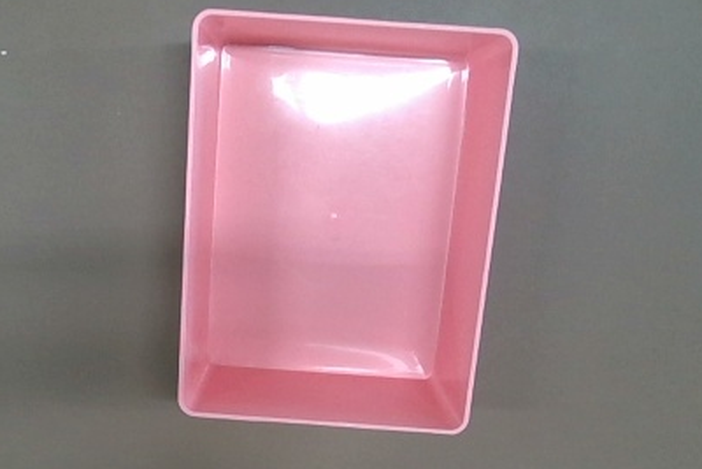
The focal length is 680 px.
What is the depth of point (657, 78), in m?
0.589
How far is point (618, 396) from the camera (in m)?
0.655
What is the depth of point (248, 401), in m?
0.587
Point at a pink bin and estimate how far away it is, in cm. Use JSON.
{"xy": [344, 139], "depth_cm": 61.0}
